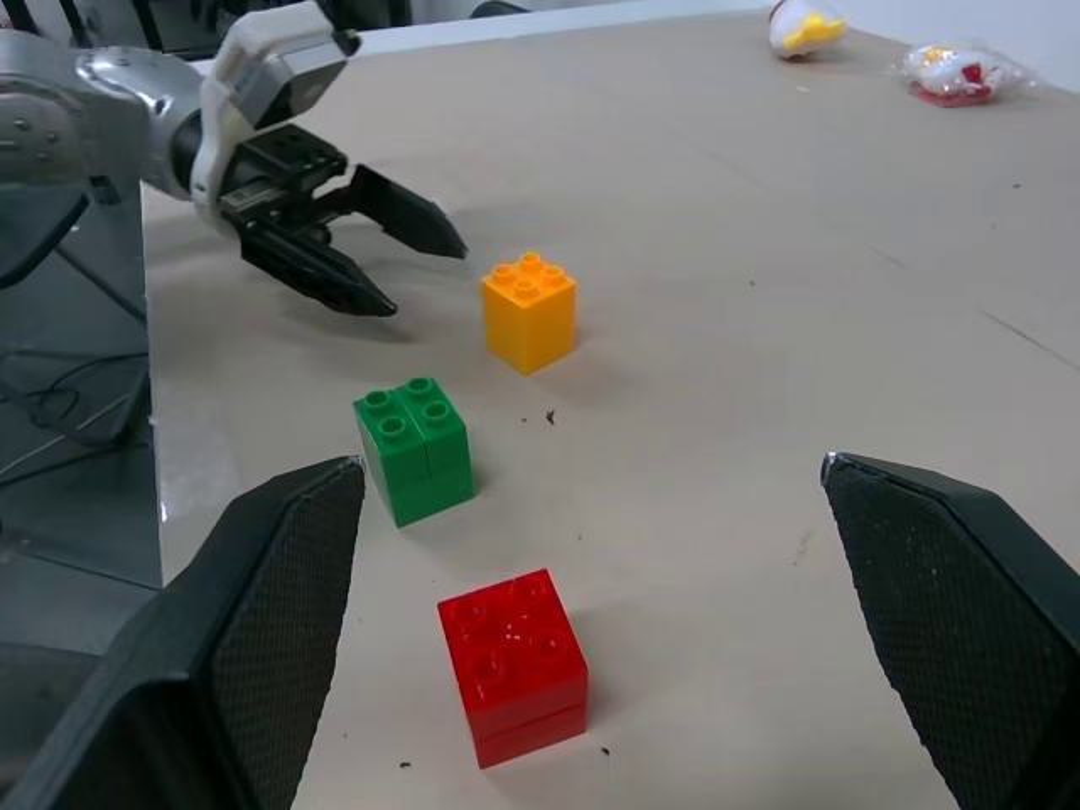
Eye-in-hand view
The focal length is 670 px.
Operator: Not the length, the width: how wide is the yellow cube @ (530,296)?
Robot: My estimate is 4 centimeters.
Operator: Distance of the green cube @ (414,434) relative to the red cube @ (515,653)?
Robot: I'd say 9 centimeters.
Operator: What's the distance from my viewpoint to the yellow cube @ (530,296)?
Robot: Its depth is about 28 centimeters.
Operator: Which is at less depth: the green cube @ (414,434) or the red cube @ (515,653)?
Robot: Going with the red cube.
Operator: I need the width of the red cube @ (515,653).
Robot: 3 centimeters or so.
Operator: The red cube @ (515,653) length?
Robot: Roughly 4 centimeters at its longest.
